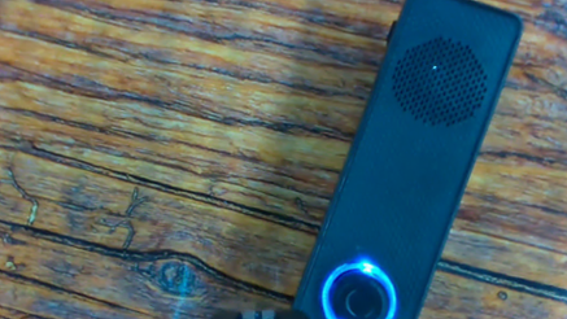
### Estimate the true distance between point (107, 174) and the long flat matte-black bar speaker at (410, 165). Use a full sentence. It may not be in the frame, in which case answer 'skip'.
The distance of point (107, 174) from the long flat matte-black bar speaker at (410, 165) is about 6.9 inches.

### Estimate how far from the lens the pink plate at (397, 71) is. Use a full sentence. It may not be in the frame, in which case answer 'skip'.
skip

